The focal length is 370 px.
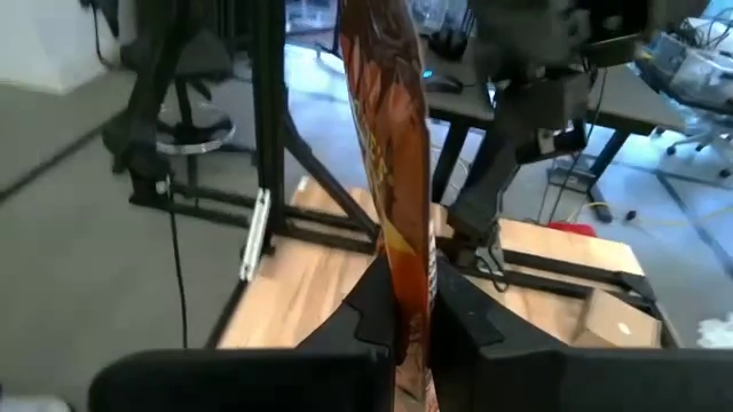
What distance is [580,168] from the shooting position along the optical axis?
2.617m

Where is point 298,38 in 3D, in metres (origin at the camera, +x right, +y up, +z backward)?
(-0.686, 1.570, -3.403)

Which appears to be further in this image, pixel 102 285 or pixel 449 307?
pixel 102 285

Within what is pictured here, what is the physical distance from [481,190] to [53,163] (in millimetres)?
2258

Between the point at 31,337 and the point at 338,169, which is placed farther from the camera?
the point at 338,169

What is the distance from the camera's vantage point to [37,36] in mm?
2138

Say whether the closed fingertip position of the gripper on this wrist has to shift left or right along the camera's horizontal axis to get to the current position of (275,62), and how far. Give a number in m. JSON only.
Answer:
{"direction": "left", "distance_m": 0.141}

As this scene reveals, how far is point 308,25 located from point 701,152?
3.716 m

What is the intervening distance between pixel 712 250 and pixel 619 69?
1953 mm

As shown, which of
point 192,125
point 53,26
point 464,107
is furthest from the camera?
point 53,26

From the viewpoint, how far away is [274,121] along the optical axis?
0.549 metres

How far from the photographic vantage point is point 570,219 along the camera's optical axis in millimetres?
2281

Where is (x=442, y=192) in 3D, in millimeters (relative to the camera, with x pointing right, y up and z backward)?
(215, 48, -1143)

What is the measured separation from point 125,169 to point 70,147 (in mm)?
1854

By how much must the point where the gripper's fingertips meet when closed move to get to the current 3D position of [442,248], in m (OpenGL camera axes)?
(0.124, -0.060, -0.604)

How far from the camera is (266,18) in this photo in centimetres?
45.6

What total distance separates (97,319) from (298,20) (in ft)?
9.327

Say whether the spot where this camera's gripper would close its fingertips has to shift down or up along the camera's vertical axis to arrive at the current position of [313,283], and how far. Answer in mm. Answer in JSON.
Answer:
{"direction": "down", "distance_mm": 112}

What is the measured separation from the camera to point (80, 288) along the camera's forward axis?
141.9cm

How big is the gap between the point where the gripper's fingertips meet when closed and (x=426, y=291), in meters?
0.034

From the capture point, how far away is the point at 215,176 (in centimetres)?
194.1

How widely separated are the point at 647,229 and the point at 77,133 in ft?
11.496

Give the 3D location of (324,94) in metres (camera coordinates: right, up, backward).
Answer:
(-0.406, 0.964, -3.129)

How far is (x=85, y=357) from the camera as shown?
4.069 feet

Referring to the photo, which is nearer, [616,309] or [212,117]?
[616,309]

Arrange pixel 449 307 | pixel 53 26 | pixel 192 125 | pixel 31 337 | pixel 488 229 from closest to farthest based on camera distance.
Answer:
pixel 449 307 < pixel 488 229 < pixel 31 337 < pixel 192 125 < pixel 53 26

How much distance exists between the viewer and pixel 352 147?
259.1 cm
